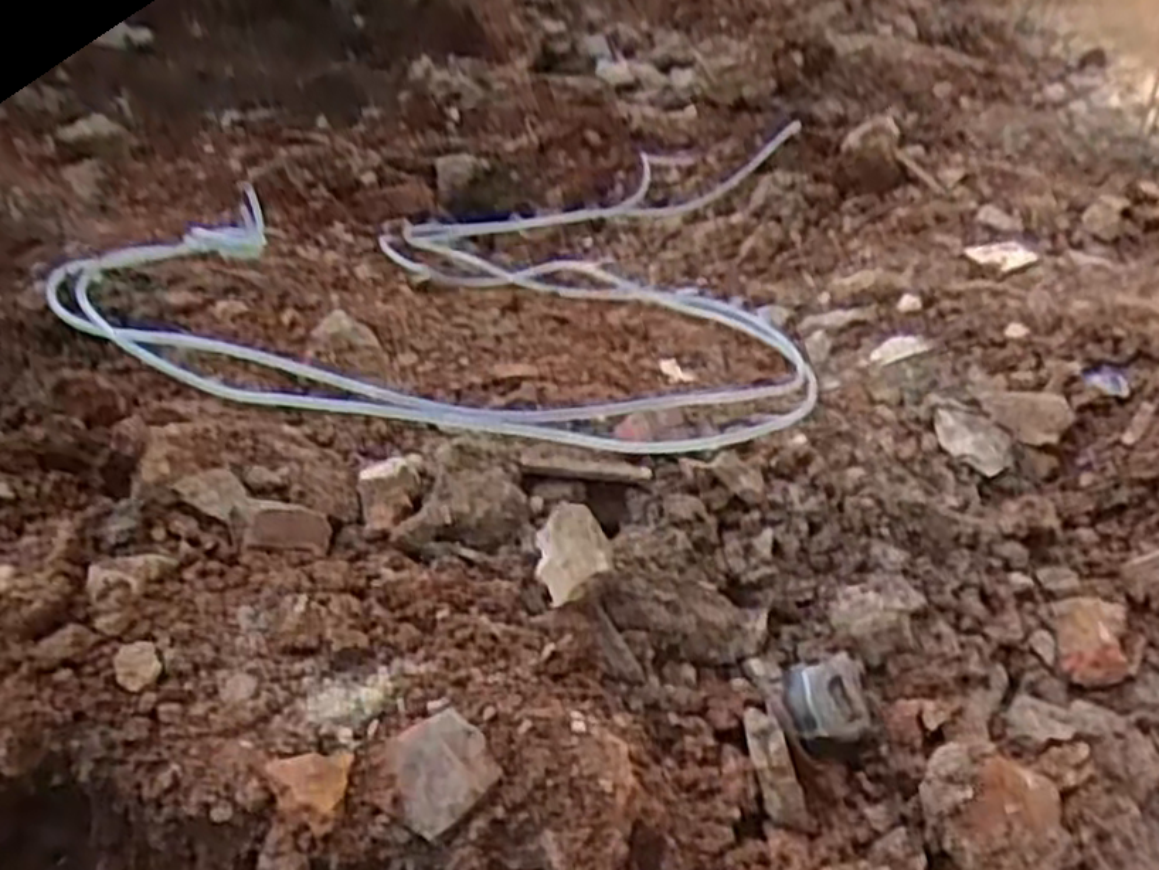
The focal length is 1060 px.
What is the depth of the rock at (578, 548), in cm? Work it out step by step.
Endpoints: (563, 501), (563, 605)
Actual size ≈ 7.4 cm
Size in the image = 605 - 501 = 104 px
Distance from the camera = focal length · actual size / size in the image = 1060 · 7.4 / 104 = 75.4 cm
